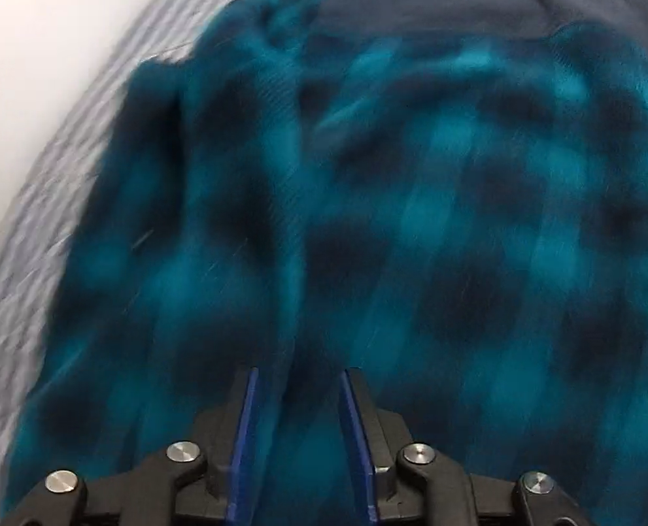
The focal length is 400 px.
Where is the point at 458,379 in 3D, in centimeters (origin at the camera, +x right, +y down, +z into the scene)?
(4.5, 3.8, 12.4)

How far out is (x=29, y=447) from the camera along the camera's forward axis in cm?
14.7

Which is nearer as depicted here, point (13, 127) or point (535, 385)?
point (535, 385)

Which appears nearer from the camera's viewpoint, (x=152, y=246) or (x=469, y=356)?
(x=469, y=356)

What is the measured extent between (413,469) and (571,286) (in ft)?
0.31

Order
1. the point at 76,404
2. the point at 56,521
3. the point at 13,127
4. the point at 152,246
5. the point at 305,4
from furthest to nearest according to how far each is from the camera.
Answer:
1. the point at 13,127
2. the point at 305,4
3. the point at 152,246
4. the point at 76,404
5. the point at 56,521

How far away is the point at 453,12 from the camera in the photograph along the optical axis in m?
0.20

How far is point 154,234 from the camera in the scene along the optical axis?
0.19 m

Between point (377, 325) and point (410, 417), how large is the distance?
3.4 centimetres

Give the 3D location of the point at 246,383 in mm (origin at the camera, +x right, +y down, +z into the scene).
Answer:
(-20, 32, 101)

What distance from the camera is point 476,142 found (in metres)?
0.16

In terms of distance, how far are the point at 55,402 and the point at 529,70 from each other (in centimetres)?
28.2

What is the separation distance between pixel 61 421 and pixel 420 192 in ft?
0.63

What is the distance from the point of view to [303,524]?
11.5 centimetres

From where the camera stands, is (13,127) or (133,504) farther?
(13,127)

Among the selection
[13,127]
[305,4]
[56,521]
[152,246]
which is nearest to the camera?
[56,521]

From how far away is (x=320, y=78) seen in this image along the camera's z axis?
19.7cm

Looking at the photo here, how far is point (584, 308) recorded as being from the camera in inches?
4.73

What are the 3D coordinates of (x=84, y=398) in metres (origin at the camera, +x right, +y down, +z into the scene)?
(-0.108, 0.062, 0.153)

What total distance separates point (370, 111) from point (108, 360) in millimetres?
167

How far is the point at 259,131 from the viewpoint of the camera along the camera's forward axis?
0.18 metres

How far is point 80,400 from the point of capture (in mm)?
153

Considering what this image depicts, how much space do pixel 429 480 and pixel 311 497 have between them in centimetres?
6.6
